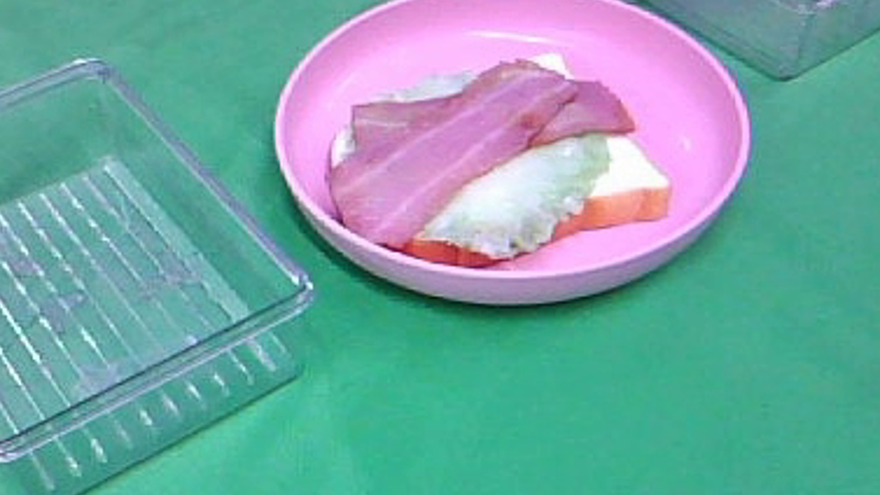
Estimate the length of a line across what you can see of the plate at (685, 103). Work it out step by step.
True size ≈ 20.7 cm
Edges: (276, 142), (748, 142)
Size in the image = 748 - 276 = 472 px
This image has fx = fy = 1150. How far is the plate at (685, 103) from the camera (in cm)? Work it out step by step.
Depth = focal length × true size / size in the image = 1150 × 20.7 / 472 = 50.4 cm
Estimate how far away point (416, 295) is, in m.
0.493
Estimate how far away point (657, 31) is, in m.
0.558
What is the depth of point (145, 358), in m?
0.475
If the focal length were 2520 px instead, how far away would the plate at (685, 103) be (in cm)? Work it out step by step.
Depth = focal length × true size / size in the image = 2520 × 20.7 / 472 = 110.5 cm
